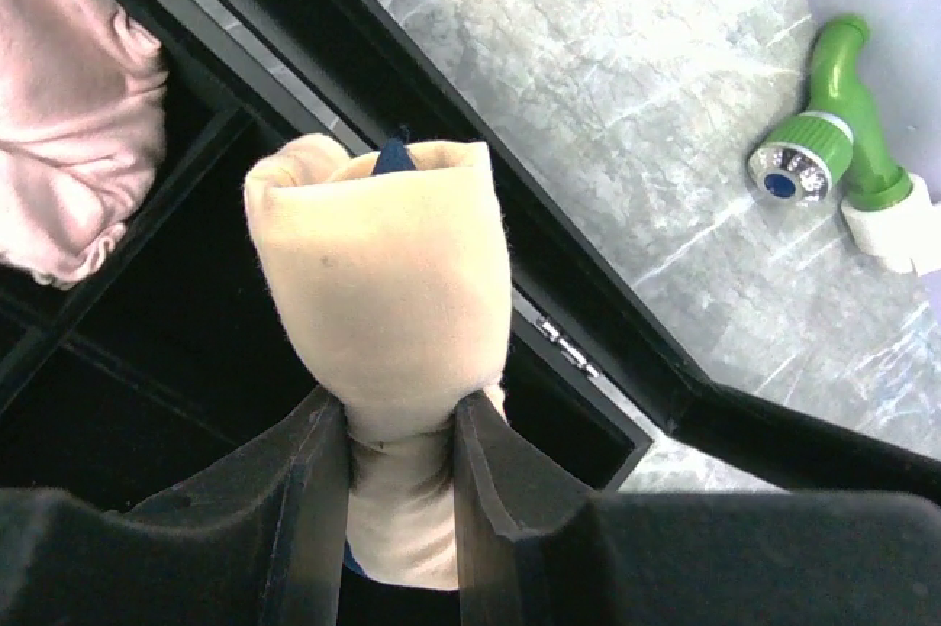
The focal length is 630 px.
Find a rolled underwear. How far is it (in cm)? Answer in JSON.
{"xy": [387, 268], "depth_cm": 10.5}
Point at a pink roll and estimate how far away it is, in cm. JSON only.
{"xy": [34, 119], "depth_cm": 15.0}
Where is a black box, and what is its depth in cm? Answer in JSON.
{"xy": [744, 415], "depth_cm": 20.2}
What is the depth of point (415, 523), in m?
0.131
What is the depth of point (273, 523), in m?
0.069
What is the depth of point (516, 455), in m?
0.092
